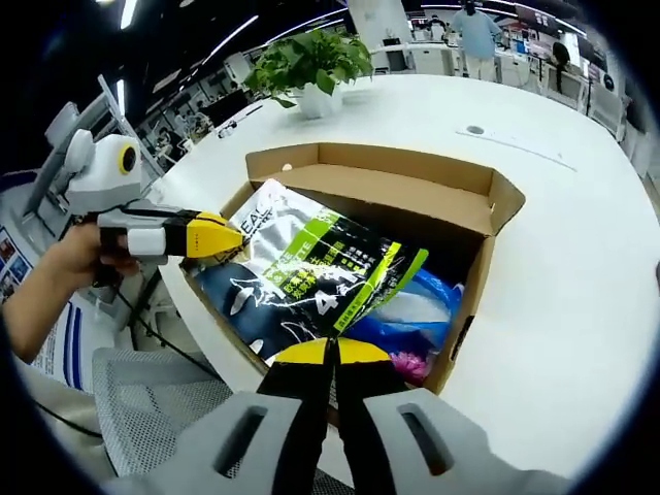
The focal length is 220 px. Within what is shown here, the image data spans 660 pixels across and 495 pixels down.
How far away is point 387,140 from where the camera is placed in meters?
0.397

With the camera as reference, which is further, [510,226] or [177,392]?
[510,226]

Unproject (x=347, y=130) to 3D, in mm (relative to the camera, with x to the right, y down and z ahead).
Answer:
(39, -277, 481)

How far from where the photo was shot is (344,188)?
226 mm

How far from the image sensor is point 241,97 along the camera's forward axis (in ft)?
7.486

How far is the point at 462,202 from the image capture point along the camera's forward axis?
193mm

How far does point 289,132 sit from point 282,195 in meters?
0.524

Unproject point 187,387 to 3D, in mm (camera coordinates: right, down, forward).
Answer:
(-182, 182, 184)

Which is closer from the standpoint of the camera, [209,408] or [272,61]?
[209,408]

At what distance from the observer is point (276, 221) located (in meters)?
0.174

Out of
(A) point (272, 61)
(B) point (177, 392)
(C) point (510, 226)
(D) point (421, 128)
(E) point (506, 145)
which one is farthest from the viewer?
(A) point (272, 61)

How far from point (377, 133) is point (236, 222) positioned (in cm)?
38.3

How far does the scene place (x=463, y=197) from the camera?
0.701 feet

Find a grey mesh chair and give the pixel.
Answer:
(144, 397)

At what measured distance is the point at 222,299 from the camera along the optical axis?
0.153 m

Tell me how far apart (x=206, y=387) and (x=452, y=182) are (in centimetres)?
43.0

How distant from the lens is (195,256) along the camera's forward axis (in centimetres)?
14.4

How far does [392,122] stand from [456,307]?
45.9 centimetres
